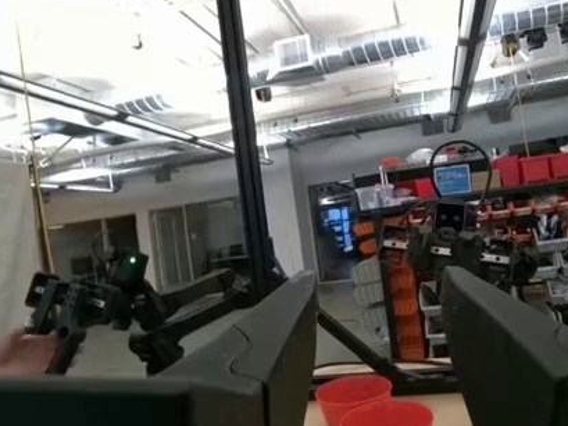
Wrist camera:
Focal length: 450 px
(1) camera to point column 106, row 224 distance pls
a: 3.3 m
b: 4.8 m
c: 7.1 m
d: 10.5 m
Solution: b
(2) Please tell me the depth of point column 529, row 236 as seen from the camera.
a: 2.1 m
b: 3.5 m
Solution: a
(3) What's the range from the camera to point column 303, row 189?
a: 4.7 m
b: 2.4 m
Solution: a
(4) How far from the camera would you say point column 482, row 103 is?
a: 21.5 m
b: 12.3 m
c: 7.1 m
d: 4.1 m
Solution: d
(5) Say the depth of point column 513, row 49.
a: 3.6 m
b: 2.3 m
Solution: a
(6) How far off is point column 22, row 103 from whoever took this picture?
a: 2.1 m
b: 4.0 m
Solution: b
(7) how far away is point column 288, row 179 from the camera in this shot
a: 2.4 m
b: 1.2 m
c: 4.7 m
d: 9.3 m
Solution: c
